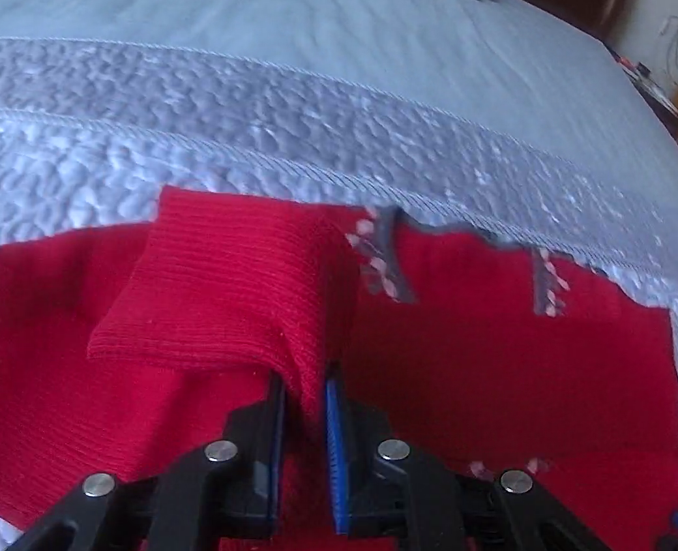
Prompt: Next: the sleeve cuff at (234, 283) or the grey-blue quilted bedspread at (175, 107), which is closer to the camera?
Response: Should be the sleeve cuff.

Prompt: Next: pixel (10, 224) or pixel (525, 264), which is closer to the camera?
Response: Should be pixel (10, 224).

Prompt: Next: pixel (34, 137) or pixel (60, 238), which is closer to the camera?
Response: Should be pixel (60, 238).

